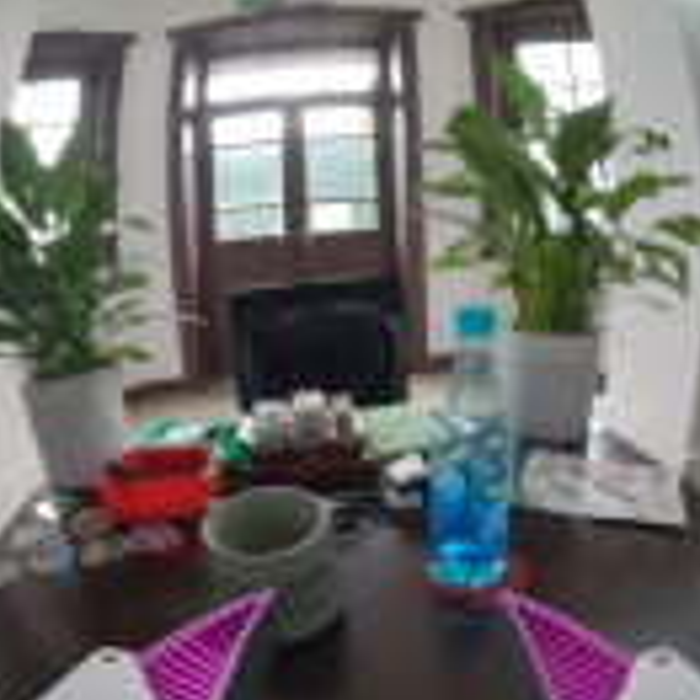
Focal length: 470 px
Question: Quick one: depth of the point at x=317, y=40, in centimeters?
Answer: 315.4 cm

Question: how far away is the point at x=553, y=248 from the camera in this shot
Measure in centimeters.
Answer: 58.8 cm

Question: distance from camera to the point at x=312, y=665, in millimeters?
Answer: 280 mm

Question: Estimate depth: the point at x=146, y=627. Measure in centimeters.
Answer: 31.5 cm

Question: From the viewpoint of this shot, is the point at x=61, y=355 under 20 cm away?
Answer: no

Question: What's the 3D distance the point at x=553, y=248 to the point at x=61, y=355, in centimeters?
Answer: 64.3 cm

